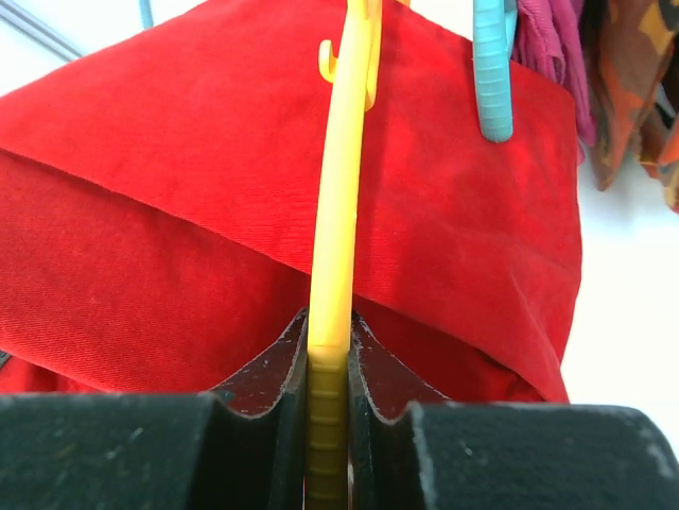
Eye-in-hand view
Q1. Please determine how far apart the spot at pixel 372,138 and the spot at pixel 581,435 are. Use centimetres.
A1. The distance is about 15.9 centimetres.

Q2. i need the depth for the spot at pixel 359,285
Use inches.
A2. About 5.5 inches.

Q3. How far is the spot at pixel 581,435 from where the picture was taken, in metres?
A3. Looks like 0.033 metres.

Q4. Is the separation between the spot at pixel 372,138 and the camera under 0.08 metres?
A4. no

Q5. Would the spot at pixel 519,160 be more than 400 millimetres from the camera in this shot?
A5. no

